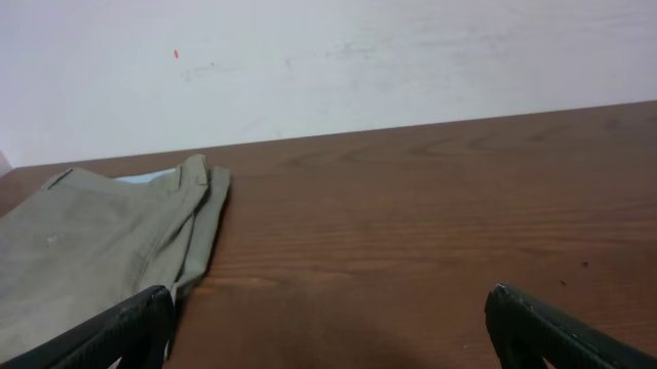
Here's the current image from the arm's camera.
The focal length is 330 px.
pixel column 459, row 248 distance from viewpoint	0.338 meters
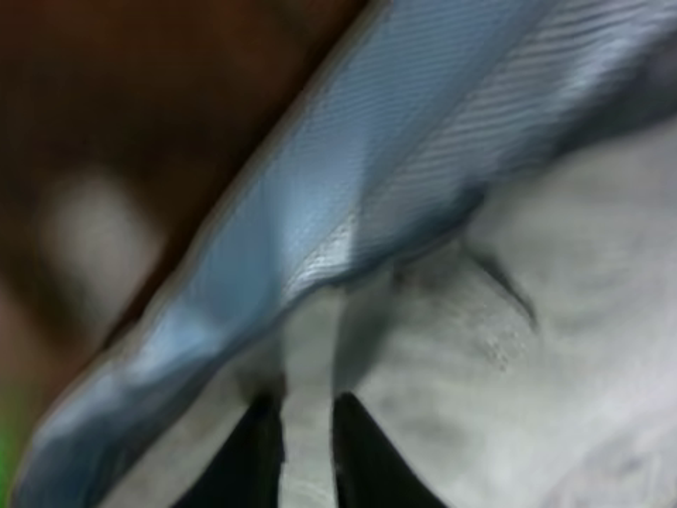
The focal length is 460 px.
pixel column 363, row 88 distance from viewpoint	0.062 meters
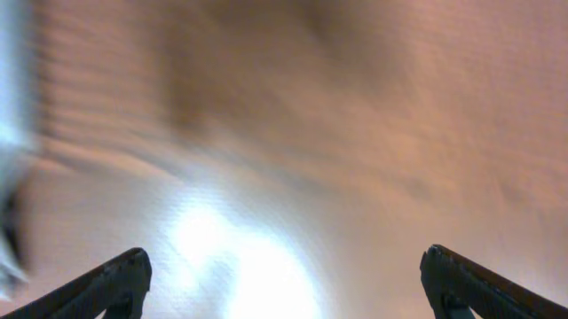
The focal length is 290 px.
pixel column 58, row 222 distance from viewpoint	0.174 meters
